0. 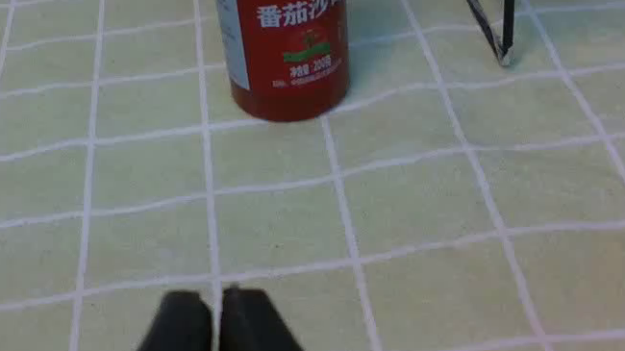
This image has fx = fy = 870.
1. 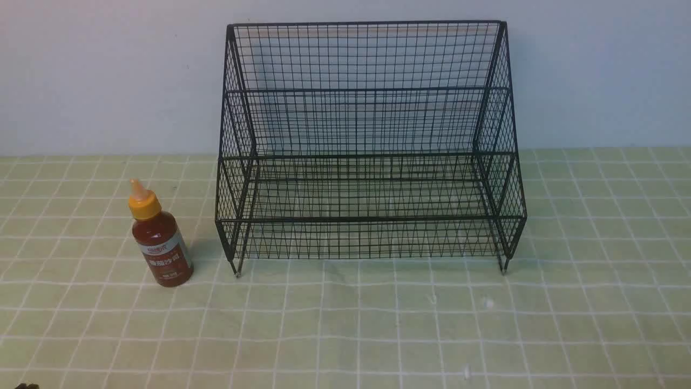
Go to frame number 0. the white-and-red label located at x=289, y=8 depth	313 millimetres.
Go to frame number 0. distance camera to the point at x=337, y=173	330 millimetres.
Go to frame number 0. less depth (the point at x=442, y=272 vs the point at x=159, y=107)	The point at x=442, y=272.
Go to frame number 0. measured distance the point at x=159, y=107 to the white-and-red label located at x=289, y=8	83 millimetres.
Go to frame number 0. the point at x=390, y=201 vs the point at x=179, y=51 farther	The point at x=179, y=51.
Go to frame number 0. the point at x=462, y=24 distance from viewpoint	389 millimetres.
